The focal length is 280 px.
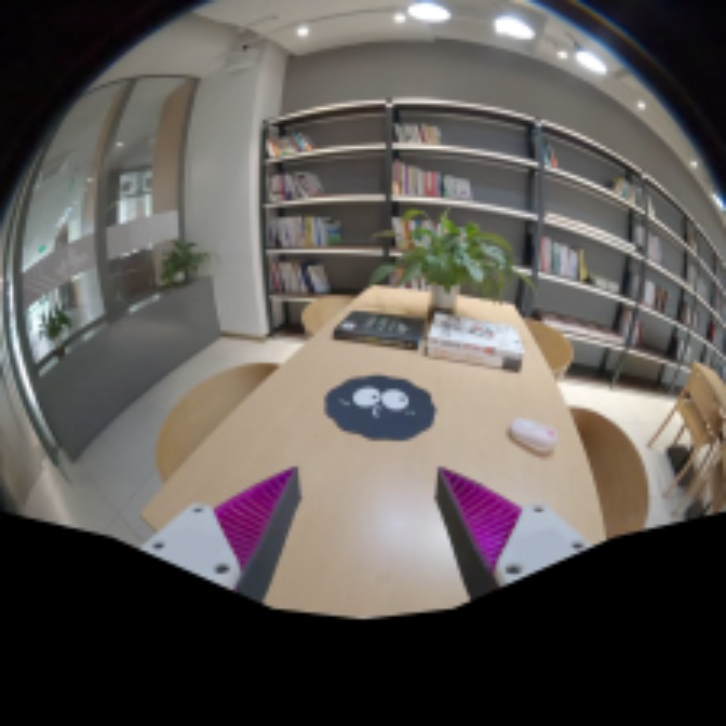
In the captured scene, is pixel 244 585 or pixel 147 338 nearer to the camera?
pixel 244 585

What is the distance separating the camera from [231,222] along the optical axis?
2.118 meters

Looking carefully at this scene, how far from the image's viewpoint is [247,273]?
7.613 ft

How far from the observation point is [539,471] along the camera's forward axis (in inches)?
15.21

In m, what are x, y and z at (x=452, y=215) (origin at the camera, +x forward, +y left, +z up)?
(1.961, -0.702, 1.165)

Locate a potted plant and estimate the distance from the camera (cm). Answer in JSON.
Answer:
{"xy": [452, 251], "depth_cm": 78.3}

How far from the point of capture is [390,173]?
1.707 m

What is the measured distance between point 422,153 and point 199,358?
2.640 meters

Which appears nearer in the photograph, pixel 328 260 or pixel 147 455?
pixel 147 455

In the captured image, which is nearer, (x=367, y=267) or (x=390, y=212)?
(x=390, y=212)

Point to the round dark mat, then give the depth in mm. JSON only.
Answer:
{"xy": [380, 406], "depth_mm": 546}

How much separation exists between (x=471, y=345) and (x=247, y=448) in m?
0.568

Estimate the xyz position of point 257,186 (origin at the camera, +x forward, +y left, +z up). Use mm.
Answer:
(1963, 909, 1508)

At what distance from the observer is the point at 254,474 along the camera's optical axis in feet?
1.292

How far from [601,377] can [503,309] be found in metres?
1.855

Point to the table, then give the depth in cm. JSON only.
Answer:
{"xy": [374, 487], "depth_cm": 38.4}

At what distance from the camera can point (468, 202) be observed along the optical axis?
5.405 ft

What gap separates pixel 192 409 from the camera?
594 mm

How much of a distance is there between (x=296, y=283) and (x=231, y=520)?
8.340 ft

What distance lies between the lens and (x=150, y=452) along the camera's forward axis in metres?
1.336
